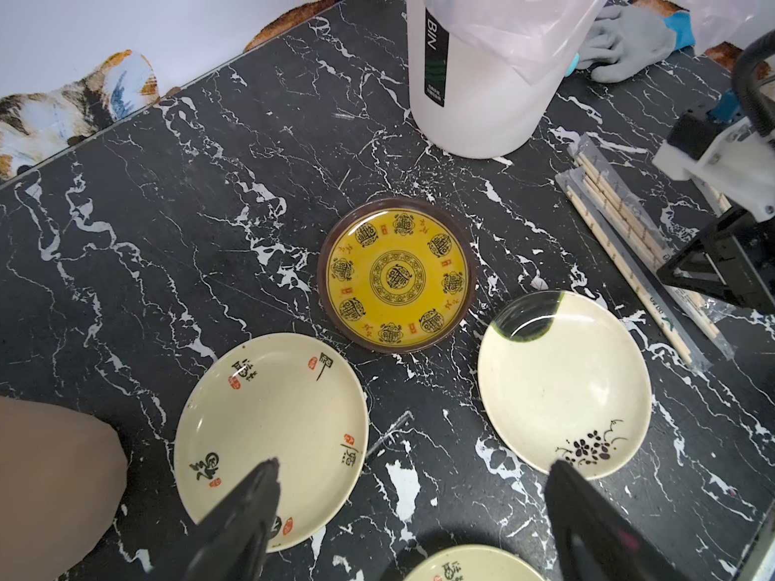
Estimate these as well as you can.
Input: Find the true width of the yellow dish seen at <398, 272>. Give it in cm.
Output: approximately 14.6 cm
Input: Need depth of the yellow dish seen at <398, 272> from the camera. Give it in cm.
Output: approximately 32.4 cm
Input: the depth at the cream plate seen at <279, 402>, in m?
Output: approximately 0.279 m
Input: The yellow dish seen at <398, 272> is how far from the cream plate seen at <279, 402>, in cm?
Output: approximately 15.0 cm
